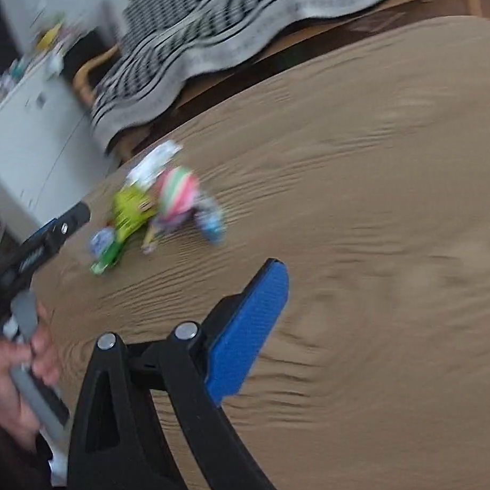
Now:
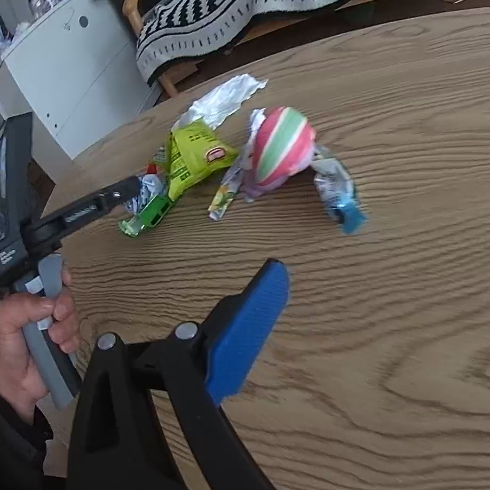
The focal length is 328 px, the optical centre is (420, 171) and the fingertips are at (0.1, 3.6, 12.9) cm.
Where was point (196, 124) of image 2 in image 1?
[132, 186]
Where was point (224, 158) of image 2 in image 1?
[154, 208]
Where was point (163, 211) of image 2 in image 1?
[118, 254]
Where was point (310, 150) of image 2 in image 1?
[191, 195]
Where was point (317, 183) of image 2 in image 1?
[198, 217]
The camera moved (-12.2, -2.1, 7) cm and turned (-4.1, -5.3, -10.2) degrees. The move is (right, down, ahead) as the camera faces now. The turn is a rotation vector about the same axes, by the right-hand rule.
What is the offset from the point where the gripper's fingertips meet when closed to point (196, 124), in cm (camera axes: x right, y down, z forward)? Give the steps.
Match in image 1: (132, 186)
Lens distortion: too large to triangulate
Depth by eye ~ 26.2 cm
Right of the camera ~ -21.7 cm
Down from the camera ~ -4.6 cm
Offset = (right, down, depth) - fingertips = (-21.7, -4.6, 26.2) - (0.1, 3.6, 12.9) = (-21.8, -8.2, 13.3) cm
Would closing now pinch that exact spot? no
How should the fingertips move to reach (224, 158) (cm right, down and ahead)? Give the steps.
Match in image 1: (154, 208)
Lens distortion: too large to triangulate
Depth by eye ~ 25.6 cm
Right of the camera ~ -17.5 cm
Down from the camera ~ -1.1 cm
Offset = (right, down, depth) - fingertips = (-17.5, -1.1, 25.6) - (0.1, 3.6, 12.9) = (-17.6, -4.7, 12.7) cm
Would closing now pinch that exact spot? no
